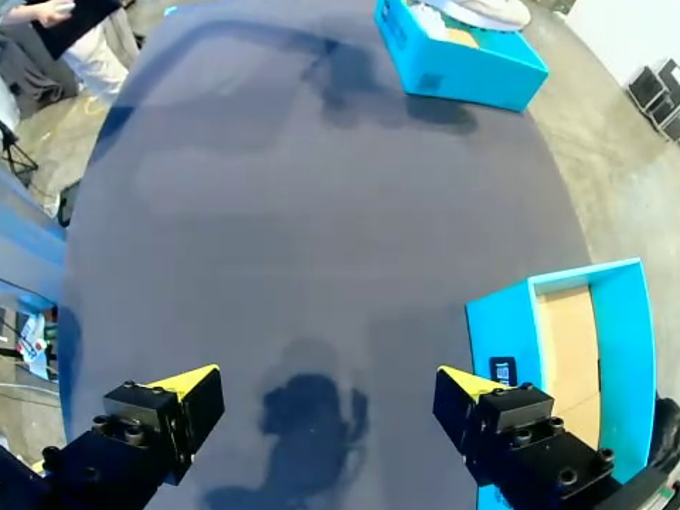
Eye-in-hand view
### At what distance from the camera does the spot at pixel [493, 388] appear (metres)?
The camera is 0.087 m from the spot at pixel [493, 388].

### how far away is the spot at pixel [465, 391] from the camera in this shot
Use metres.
0.090 m.

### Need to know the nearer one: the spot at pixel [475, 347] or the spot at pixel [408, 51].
Looks like the spot at pixel [475, 347].

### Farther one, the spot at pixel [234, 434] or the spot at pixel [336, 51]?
Farther: the spot at pixel [336, 51]

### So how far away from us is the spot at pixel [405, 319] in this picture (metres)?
0.377 m, roughly.

